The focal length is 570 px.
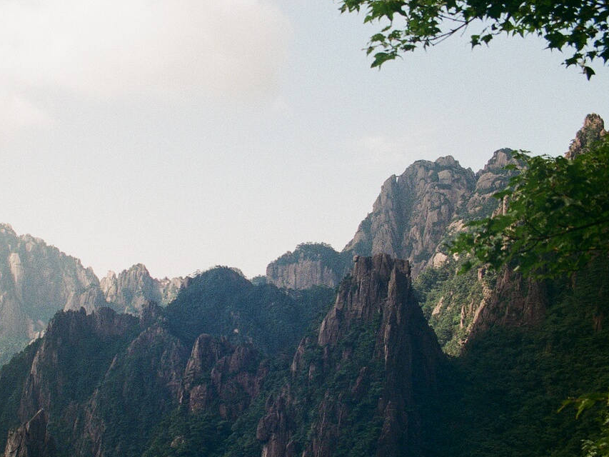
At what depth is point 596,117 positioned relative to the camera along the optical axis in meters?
89.0

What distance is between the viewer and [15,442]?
225 feet

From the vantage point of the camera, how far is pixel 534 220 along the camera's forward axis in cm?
612

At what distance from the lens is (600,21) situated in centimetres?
687

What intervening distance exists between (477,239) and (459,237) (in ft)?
1.02

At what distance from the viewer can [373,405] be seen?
73.2m

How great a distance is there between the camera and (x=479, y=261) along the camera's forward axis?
667 centimetres

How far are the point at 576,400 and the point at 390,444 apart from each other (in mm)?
66098

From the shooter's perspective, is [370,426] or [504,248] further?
[370,426]

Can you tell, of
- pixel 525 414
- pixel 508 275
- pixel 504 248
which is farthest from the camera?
pixel 508 275

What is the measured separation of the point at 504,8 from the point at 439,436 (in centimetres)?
7150

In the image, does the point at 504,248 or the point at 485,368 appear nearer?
the point at 504,248

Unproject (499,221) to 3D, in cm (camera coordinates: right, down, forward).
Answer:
(185, -6, 604)

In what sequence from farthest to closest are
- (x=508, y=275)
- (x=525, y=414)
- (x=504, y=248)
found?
(x=508, y=275) → (x=525, y=414) → (x=504, y=248)

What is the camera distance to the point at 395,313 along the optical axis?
7886 centimetres

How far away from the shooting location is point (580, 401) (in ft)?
18.1

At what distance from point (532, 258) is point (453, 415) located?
72.3 metres

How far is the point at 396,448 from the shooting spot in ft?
221

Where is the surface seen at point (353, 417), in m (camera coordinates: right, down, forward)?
(5.72, 23.78, 72.96)

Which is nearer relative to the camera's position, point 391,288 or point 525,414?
point 525,414

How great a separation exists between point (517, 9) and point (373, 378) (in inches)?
2850

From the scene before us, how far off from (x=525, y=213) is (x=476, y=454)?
6673cm

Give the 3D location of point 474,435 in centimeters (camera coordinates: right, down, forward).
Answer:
(1901, 2395, 6933)
